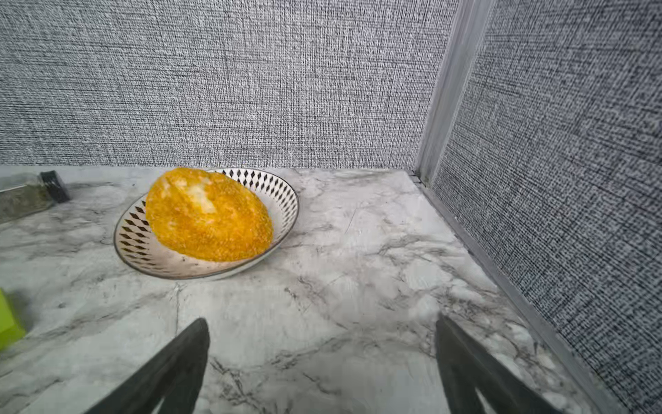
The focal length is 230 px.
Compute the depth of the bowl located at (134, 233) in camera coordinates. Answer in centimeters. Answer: 26.6 centimeters.
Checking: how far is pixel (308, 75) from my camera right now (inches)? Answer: 16.1 inches.
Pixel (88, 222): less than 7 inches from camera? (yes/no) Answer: No.
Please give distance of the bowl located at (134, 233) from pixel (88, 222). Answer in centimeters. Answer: 12.5 centimeters.
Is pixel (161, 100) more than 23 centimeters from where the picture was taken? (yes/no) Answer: Yes.
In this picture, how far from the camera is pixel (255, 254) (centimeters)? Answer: 25.4 centimeters.
